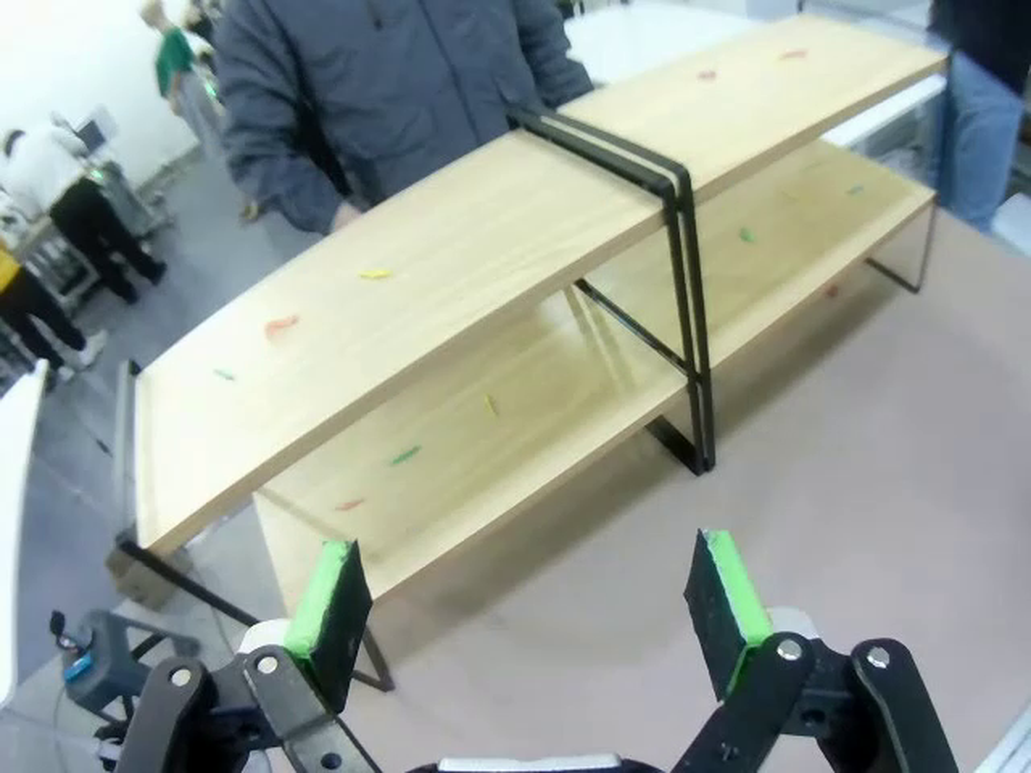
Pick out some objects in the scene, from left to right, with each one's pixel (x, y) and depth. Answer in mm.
wooden shelf: [432, 272], 375 mm
wooden shelf: [476, 442], 511 mm

